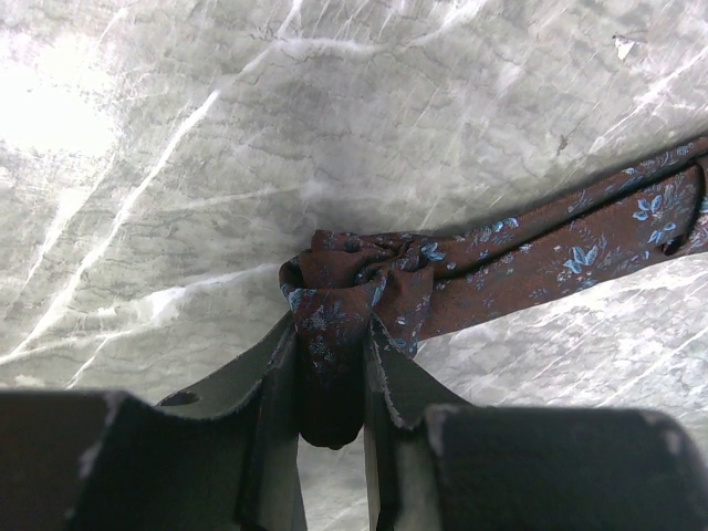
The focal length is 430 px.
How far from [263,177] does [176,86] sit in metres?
0.035

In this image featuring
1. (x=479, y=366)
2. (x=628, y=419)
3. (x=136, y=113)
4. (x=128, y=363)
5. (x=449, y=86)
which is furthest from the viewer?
(x=479, y=366)

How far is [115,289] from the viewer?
0.144 meters

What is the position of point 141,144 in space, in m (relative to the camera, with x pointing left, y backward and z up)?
(0.061, -0.123, 0.035)

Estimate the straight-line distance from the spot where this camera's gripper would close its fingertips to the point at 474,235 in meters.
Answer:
0.064

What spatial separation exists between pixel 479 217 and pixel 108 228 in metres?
0.132

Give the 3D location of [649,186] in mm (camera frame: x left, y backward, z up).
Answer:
(-122, -175, 33)

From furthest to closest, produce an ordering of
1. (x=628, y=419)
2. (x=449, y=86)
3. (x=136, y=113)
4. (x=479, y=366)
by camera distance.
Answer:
(x=479, y=366) → (x=449, y=86) → (x=136, y=113) → (x=628, y=419)

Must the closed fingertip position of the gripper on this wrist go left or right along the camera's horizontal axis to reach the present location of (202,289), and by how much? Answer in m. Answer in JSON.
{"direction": "left", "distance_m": 0.047}

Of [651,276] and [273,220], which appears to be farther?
[651,276]

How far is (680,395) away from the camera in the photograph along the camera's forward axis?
309 mm

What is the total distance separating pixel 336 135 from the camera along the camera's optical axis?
13.8cm

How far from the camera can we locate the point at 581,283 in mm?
190

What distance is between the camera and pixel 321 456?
224 mm

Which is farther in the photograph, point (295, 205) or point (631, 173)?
point (631, 173)

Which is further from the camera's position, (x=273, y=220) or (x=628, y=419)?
(x=273, y=220)

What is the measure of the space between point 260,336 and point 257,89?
93 mm

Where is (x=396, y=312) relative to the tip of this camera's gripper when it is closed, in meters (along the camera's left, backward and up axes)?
(-0.021, -0.001, 0.002)

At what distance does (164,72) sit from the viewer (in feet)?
0.379

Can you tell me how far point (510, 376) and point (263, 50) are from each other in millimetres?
199

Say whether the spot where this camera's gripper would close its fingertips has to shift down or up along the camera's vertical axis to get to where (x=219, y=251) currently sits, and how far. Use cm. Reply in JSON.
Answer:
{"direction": "up", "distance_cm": 2.3}

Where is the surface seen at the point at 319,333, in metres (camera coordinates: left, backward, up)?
(0.009, -0.123, -0.018)

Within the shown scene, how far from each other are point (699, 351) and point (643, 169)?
18.0 cm

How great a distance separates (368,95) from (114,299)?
0.108 m

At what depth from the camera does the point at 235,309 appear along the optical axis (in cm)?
16.1

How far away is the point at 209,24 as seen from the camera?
113 mm

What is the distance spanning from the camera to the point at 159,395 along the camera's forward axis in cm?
17.2
